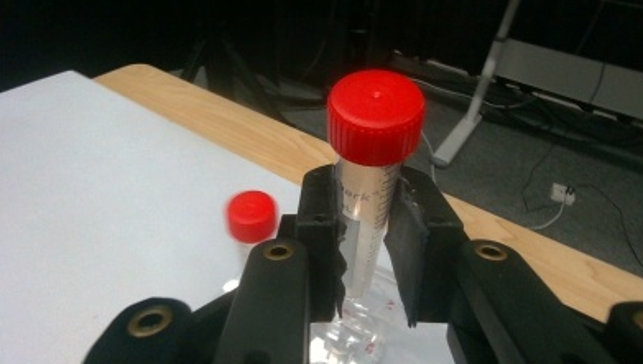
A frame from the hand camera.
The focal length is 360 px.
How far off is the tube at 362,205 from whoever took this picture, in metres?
0.084 metres.
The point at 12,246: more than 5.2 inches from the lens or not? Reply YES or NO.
YES.
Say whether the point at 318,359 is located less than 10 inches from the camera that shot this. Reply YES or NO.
YES.
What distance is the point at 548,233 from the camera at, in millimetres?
1135 millimetres.
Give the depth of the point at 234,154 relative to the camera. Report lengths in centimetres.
37.0 centimetres.
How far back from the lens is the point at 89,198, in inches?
12.4 inches.
